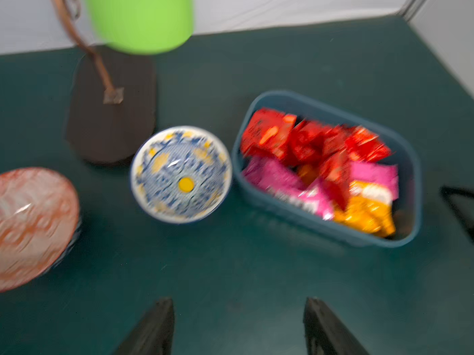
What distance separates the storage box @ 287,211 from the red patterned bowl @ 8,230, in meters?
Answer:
0.324 m
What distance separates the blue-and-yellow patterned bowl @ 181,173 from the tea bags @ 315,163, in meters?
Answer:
0.188 m
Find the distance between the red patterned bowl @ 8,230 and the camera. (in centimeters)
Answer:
25.7 cm
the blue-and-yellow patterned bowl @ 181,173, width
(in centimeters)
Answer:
12.1 cm
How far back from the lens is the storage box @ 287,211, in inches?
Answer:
11.2 in
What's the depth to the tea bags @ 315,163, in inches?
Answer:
12.8 in
